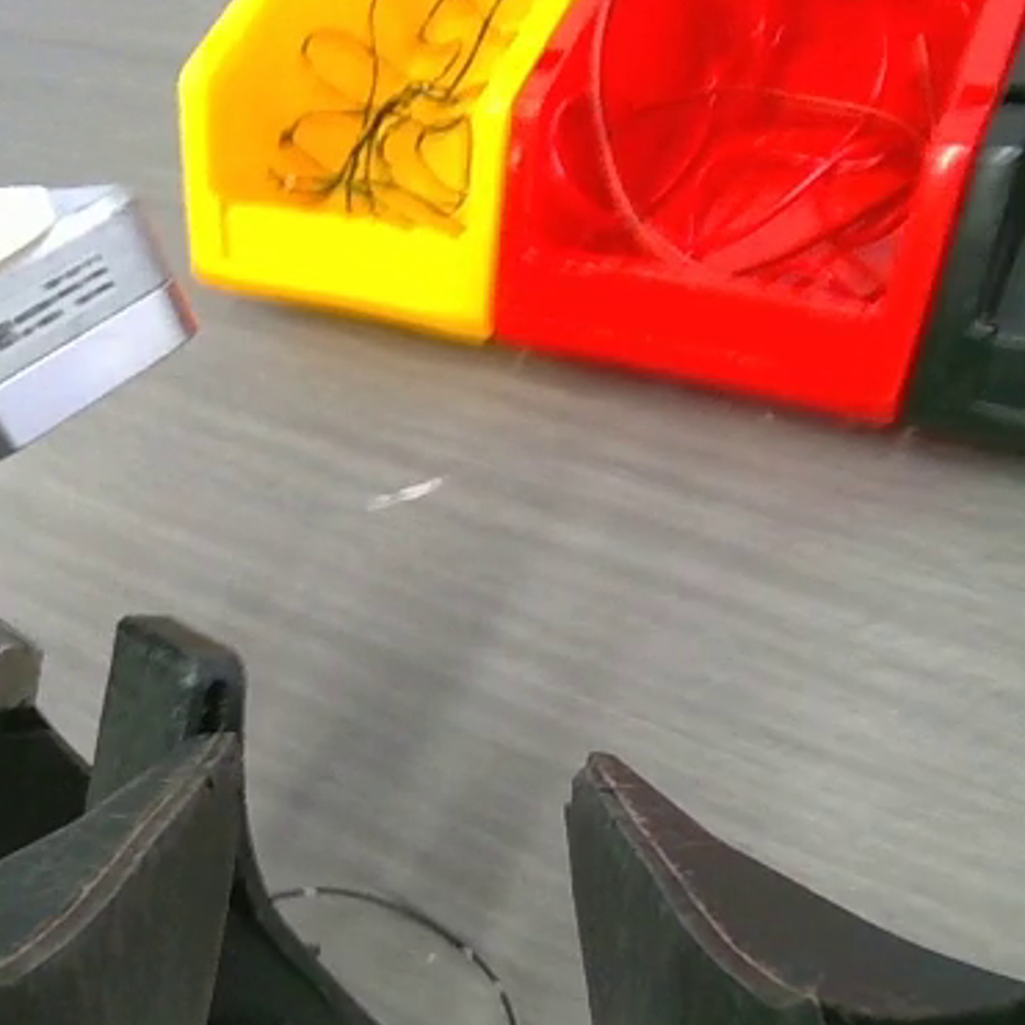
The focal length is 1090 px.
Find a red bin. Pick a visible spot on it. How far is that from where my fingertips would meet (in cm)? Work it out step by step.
Where the fingertips would meet: at (395, 773), depth ≈ 14.9 cm
Red bin: at (739, 153), depth ≈ 36.4 cm
Ahead = object depth − fingertip depth = 36.4 − 14.9 = 21.5 cm
Right of the fingertips ≈ 11.2 cm
Down from the fingertips ≈ -18.4 cm
Total distance = √(ahead² + right² + down²) = √(21.5² + 11.2² + (-18.4)²) = 30.4 cm
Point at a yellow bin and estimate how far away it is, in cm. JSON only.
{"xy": [346, 106], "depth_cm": 39.4}
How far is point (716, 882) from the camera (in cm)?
9.5
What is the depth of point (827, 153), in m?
0.355
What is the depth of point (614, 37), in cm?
31.5
